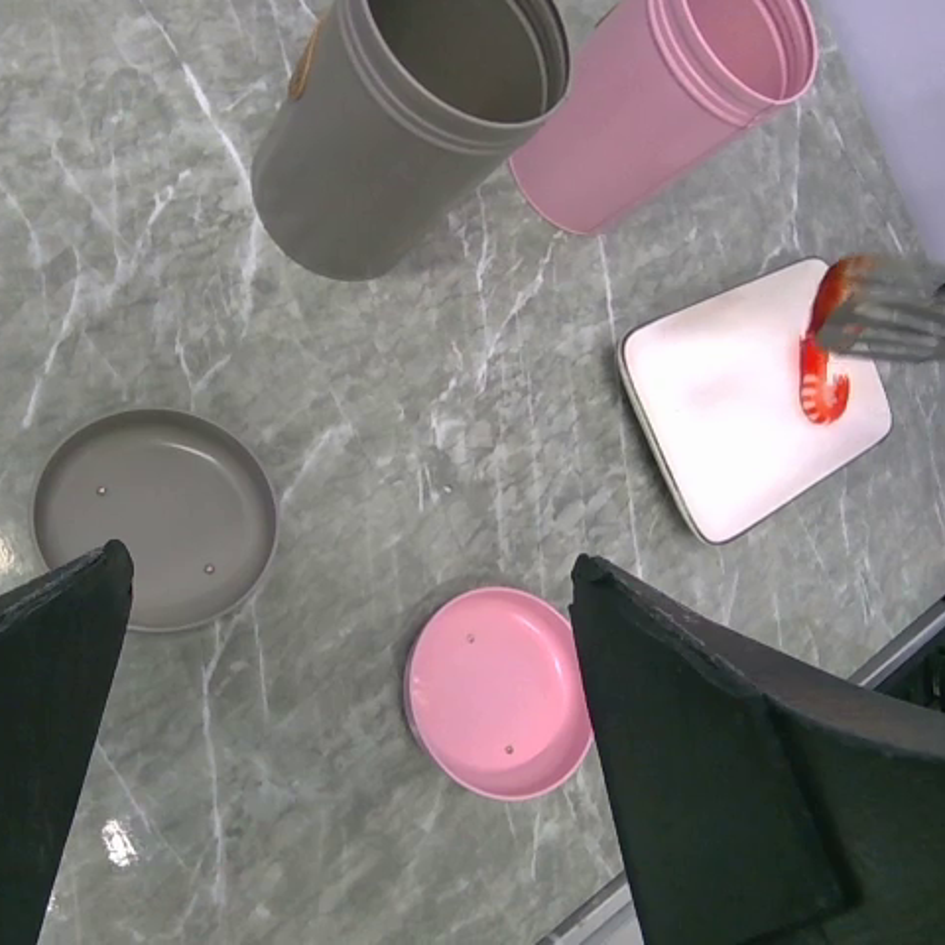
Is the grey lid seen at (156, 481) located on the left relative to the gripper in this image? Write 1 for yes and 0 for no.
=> 1
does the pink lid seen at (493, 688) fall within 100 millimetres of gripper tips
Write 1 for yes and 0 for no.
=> 0
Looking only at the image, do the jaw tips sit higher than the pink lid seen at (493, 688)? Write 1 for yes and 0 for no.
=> 1.
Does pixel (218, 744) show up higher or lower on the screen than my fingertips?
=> Lower.
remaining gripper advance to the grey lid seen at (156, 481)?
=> 159 millimetres.
